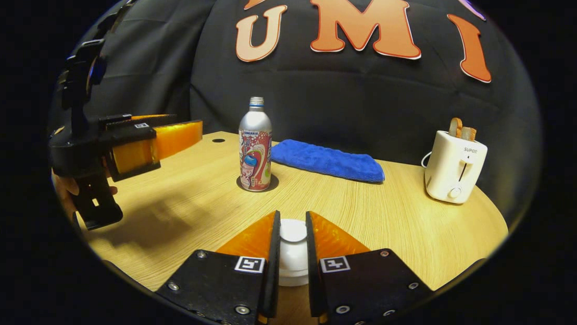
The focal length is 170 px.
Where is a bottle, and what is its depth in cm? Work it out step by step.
Location: (254, 151)
Edge pixels: (239, 144), (271, 144)
Size in pixels = 271 − 239 = 32 px
Physical size ≈ 5.4 cm
Distance = focal length × physical size ÷ size in pixels = 170 × 5.4 ÷ 32 = 28.7 cm
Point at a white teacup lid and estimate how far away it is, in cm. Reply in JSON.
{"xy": [293, 231], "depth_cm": 11.3}
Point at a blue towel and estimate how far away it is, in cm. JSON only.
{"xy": [328, 161], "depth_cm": 43.9}
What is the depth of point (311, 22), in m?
0.45
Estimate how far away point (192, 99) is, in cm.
89.0
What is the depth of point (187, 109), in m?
0.85
